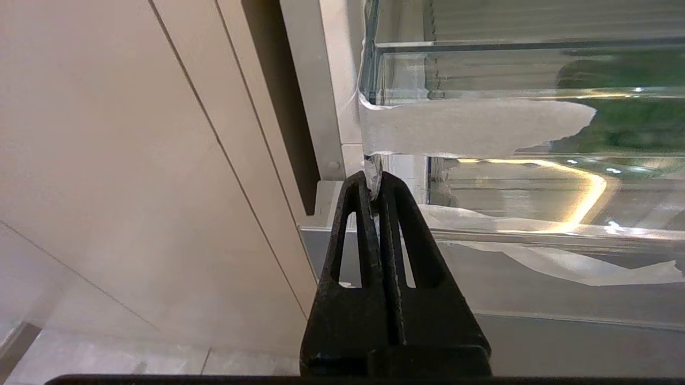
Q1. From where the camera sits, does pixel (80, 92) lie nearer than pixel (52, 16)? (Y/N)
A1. N

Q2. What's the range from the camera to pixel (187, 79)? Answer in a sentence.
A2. It's roughly 0.261 m from the lens.

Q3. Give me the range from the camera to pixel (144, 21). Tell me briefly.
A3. Maybe 0.230 m.

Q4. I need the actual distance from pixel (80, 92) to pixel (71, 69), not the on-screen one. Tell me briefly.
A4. Somewhere around 0.020 m.

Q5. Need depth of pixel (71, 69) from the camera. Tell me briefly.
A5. 0.264 m or so.

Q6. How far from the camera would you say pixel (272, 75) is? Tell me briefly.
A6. About 0.260 m from the camera.

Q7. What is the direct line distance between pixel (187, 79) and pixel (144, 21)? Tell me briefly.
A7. 0.045 m

